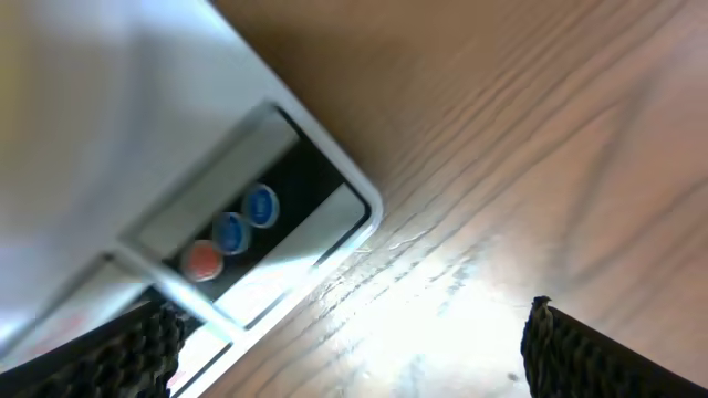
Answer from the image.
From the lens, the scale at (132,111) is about 11 cm away.
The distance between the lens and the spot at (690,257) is 19 cm.
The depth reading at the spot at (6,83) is 9 cm.
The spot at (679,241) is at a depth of 18 cm.
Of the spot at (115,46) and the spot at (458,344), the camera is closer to the spot at (115,46).
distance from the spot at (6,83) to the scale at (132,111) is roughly 3 cm
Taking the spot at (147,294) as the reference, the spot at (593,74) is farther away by 4 cm.
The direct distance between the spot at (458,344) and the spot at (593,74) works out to 14 cm.
